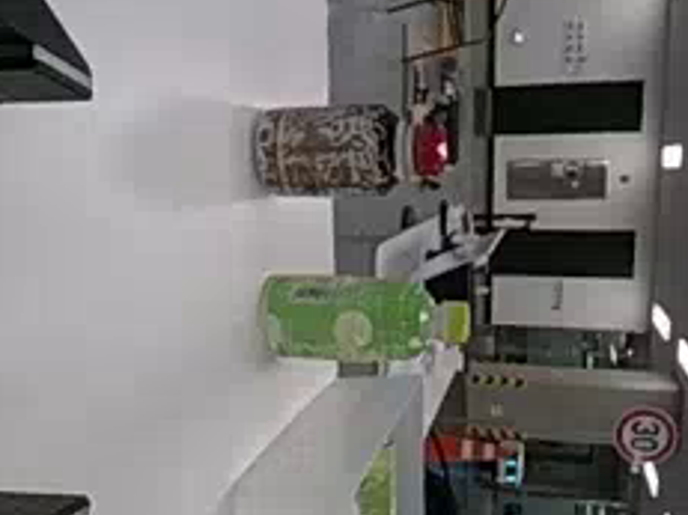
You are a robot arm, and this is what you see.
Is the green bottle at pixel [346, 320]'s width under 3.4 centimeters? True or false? False
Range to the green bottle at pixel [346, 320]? I'd estimate 46.0 centimeters.
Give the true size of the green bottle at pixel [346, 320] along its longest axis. I'd guess 14.9 centimeters.
